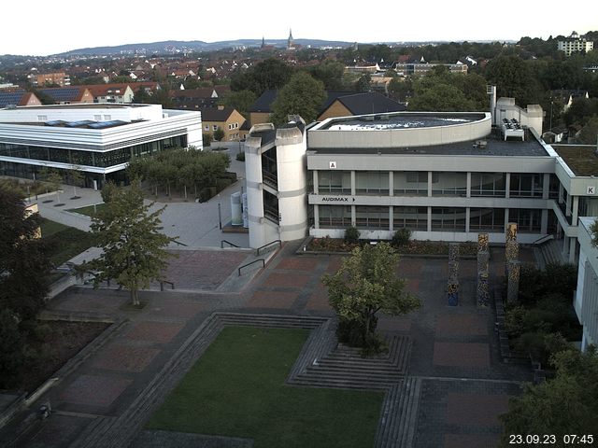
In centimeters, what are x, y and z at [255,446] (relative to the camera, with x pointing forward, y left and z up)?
(2000, 132, -675)

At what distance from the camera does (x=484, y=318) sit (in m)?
28.3

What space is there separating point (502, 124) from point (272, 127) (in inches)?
683

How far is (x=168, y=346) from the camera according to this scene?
26953 mm

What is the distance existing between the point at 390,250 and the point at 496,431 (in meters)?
8.10

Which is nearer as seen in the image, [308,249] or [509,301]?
[509,301]

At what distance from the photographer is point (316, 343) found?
26672 mm

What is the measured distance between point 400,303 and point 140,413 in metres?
10.2

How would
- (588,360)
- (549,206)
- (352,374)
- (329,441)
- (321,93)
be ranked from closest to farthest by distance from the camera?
(588,360)
(329,441)
(352,374)
(549,206)
(321,93)

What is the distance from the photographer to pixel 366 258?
84.0ft

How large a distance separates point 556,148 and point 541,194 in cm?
509

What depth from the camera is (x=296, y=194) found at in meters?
39.8

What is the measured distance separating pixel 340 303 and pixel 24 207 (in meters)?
13.6

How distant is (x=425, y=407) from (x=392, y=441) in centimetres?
222

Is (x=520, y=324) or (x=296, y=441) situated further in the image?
(x=520, y=324)

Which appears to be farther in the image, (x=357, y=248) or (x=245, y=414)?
(x=357, y=248)

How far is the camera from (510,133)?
43.2 meters

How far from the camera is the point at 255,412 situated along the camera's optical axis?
2189cm

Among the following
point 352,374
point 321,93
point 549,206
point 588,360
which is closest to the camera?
point 588,360

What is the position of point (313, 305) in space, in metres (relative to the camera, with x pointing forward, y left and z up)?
(30.47, -0.67, -3.77)

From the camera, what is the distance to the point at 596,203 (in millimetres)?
31188

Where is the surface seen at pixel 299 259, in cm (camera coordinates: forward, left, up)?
(3725, -3, -198)

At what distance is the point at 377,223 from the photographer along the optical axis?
131ft
